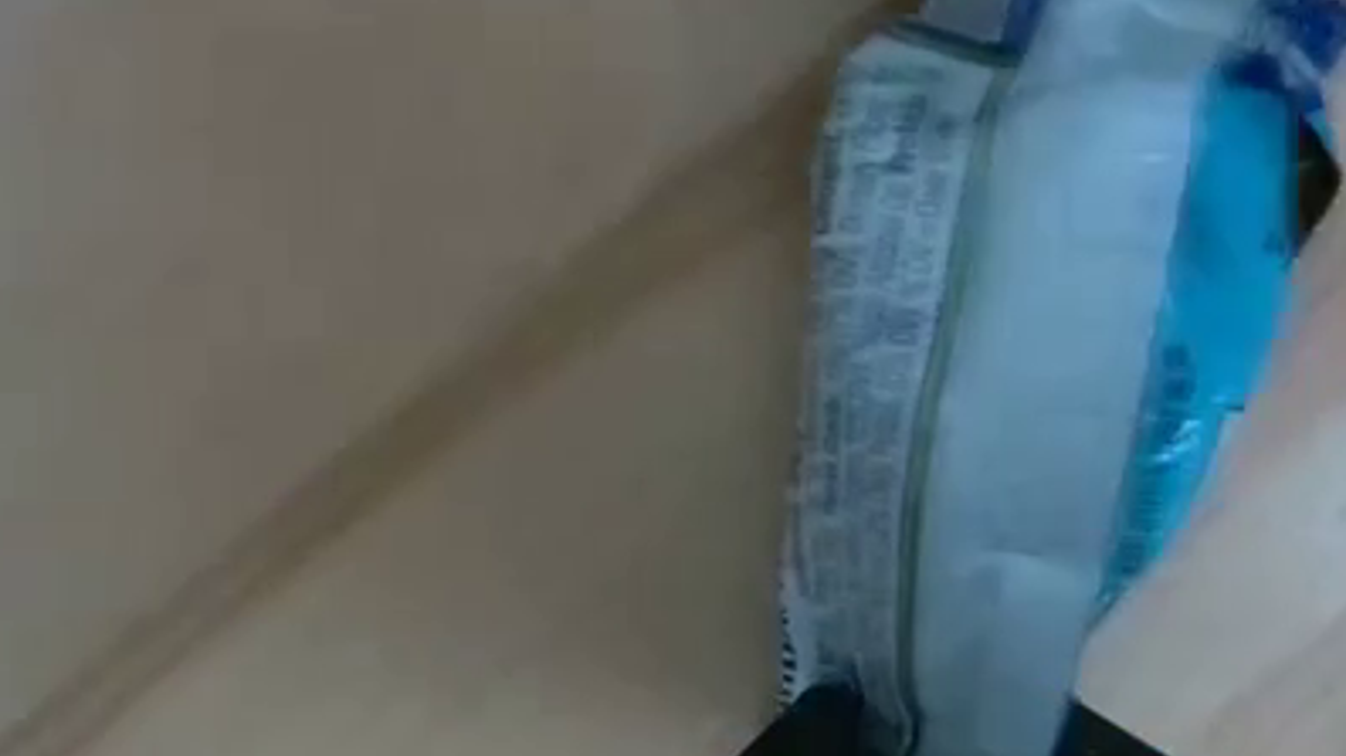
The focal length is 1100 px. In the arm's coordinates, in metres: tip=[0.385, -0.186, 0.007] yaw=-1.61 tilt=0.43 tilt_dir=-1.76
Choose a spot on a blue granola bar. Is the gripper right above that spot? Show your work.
Blue granola bar: at (998, 550)
Going straight down, the gripper lands at: (859, 654)
Offset right in the picture: about -0.004 m
Offset up in the picture: about 0.027 m
Picture right, in the arm's axes = (cos(yaw), sin(yaw)) = (cos(-1.61), sin(-1.61)) = (-0.039, -0.999)
Picture up, in the arm's axes = (-sin(yaw), cos(yaw)) = (0.999, -0.039)
Move = offset right * picture right + offset up * picture up = -0.004 * (-0.039, -0.999) + 0.027 * (0.999, -0.039) = (0.027, 0.003) m
Goal = tip + move = (0.385, -0.186) + (0.027, 0.003) = (0.412, -0.183) m
Length of the move = sqrt(0.027^2 + 0.003^2) = 0.027 m
Lined up (within 0.02 m)? 0.027 >= 0.02, so no
